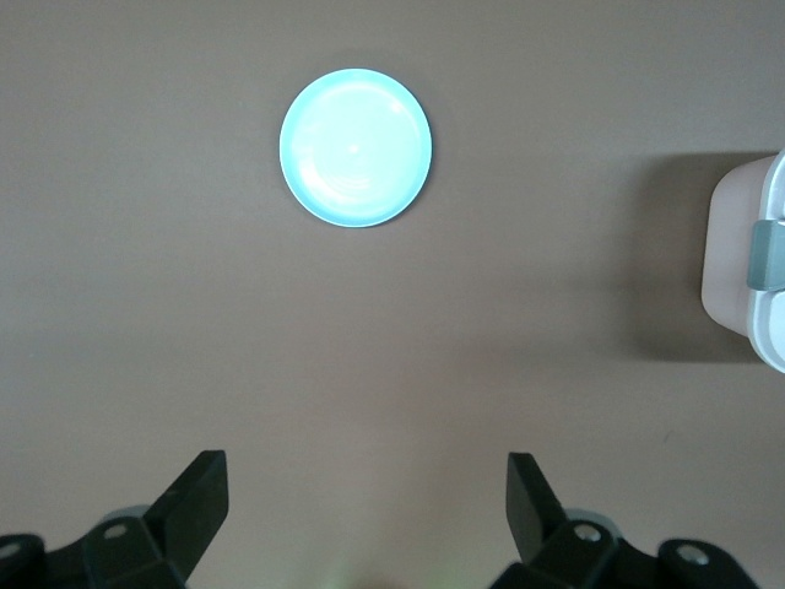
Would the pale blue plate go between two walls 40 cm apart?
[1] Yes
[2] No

[1]

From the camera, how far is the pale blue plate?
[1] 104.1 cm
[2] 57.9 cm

[2]

